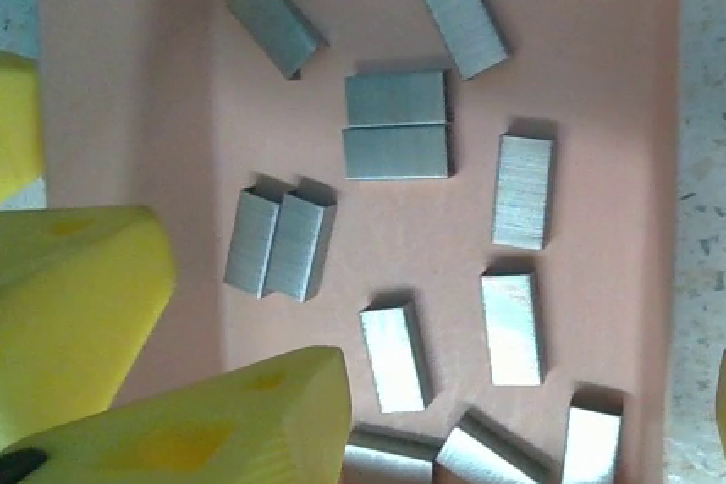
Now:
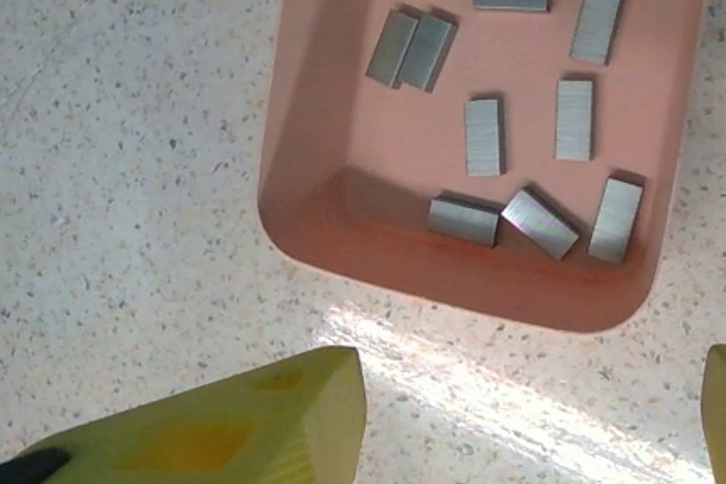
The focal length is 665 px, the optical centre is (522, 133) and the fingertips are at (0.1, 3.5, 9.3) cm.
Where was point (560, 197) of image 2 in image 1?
[512, 426]
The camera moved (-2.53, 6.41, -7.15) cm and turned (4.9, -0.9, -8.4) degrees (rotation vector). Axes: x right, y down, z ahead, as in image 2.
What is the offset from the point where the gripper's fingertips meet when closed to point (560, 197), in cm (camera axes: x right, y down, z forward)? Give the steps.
Match in image 1: (512, 426)
Lens distortion: small
Corrected for the turn = (512, 426) rotated by (-4.9, 0.9, 8.4) degrees = (473, 492)
Disparity in y = 492 - 197 = 295 px
Pixels from centre = 492 - 133 = 359 px
Depth = (focal length * move down - pixels from centre * move ahead) / disparity = (665 * 6.41 - 359 * (-7.15)) / 295 = (4262.65 - (-2566.85)) / 295 = 6829.5 / 295 = 23.2 cm
Right of the camera = (x - centre x) * depth / focal length = (560 - 522) * 23.2 / 665 = 1.3 cm
Down from the camera = (y - centre y) * depth / focal length = (197 - 133) * 23.2 / 665 = 2.2 cm
From the fingertips = (right, down, depth) - fingertips = (1.3, 2.2, 23.2) - (0.1, 3.5, 9.3) = (1.2, -1.3, 13.9) cm
Between the fingers? no
